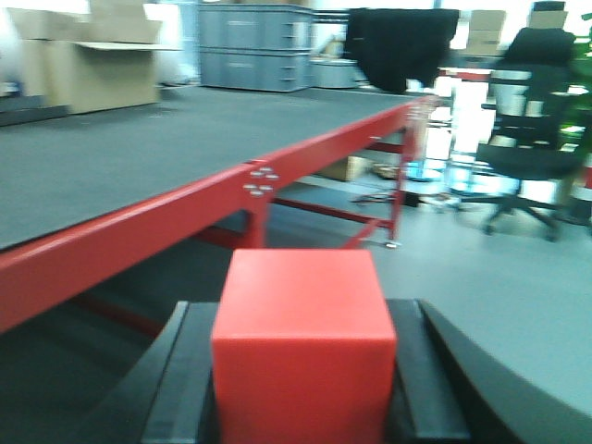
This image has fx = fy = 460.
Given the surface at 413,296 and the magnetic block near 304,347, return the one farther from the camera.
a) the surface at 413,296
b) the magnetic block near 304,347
a
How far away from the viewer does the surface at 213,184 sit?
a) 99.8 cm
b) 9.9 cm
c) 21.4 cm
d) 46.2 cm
a
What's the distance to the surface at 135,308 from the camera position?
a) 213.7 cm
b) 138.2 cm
a
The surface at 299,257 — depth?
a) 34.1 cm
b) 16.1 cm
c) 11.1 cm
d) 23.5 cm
c
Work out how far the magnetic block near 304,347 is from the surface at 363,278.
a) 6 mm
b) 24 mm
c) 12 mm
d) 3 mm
b
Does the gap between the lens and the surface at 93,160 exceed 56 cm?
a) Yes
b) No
a
